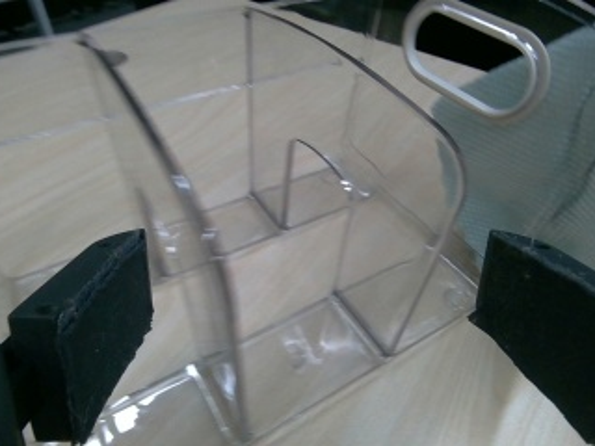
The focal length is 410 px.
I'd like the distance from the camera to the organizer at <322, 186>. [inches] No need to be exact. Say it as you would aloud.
Twelve inches.
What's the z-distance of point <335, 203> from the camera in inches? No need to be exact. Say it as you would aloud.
Eleven inches.
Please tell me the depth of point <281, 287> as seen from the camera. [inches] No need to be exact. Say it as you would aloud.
Nine inches.
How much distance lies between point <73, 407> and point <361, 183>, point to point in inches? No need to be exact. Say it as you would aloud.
Ten inches.
